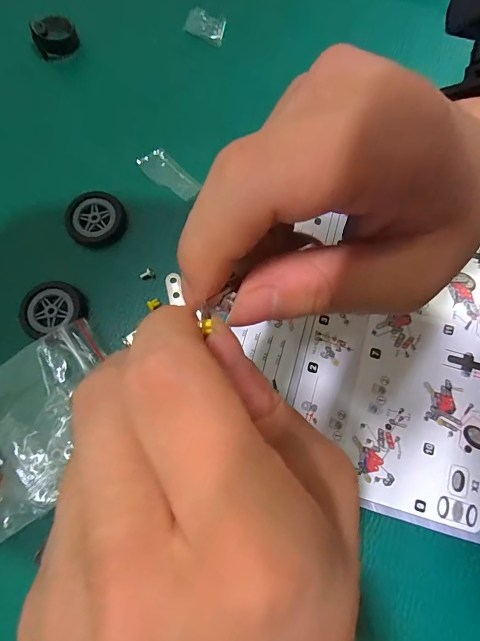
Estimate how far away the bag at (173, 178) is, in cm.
23.7
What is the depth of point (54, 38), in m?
0.25
